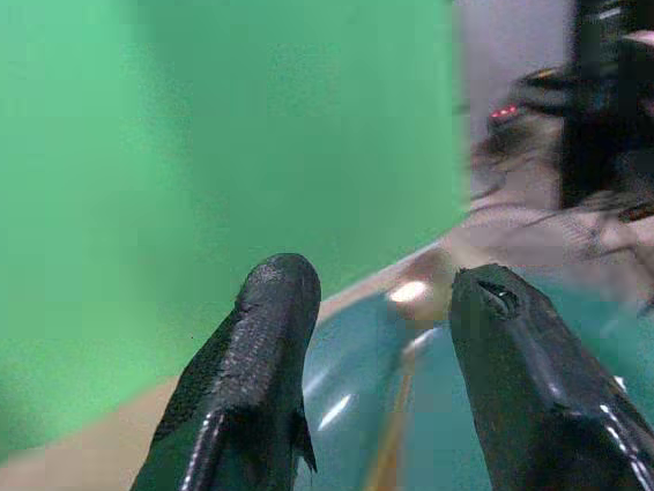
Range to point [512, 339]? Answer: About 0.068 m.
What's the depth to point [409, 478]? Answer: About 0.227 m.
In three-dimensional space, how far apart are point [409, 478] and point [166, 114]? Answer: About 0.241 m.
